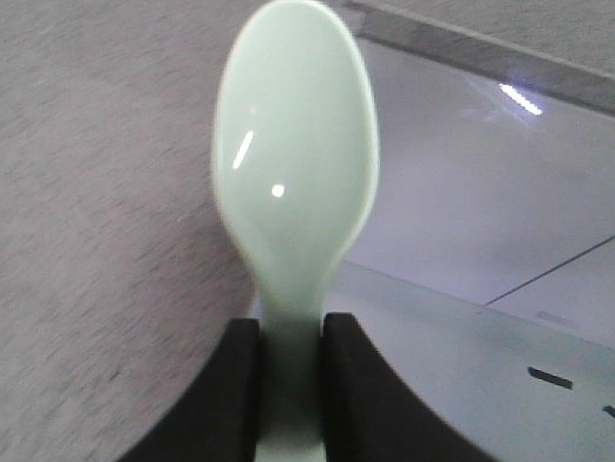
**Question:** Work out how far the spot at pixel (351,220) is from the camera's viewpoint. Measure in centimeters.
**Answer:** 12.0 cm

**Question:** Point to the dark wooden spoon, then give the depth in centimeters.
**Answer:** no dark wooden spoon in view

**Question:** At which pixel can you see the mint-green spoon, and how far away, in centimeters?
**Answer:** (294,153), 12.2 cm

